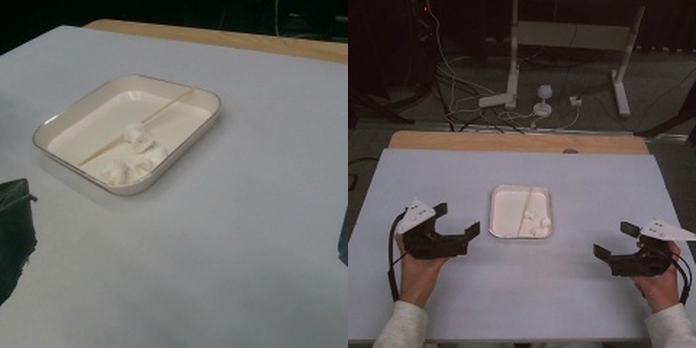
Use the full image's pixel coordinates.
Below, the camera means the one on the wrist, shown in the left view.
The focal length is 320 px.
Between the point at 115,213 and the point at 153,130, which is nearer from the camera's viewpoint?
the point at 115,213

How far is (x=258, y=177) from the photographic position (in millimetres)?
252

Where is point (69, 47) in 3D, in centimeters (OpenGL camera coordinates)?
(-18.0, 21.7, -52.6)

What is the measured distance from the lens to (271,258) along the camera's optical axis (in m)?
0.201

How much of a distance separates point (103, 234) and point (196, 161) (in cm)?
10.1

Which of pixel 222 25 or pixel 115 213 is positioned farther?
pixel 222 25

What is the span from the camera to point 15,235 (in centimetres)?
7.5

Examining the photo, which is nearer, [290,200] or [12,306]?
[12,306]

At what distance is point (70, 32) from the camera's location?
57.9 cm

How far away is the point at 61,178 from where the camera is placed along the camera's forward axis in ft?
0.925

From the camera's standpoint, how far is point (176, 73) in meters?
0.400

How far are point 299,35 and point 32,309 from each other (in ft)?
6.477

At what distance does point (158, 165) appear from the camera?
249mm

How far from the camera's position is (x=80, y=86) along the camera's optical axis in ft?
1.354

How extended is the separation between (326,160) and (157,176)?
13.5 centimetres

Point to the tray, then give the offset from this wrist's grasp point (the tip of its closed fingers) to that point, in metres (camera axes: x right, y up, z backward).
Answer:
(128,134), offset (-0.045, 0.047, -0.186)

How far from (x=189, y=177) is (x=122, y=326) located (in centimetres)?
12.6

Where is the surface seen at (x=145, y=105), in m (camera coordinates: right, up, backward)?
(-0.032, 0.077, -0.351)
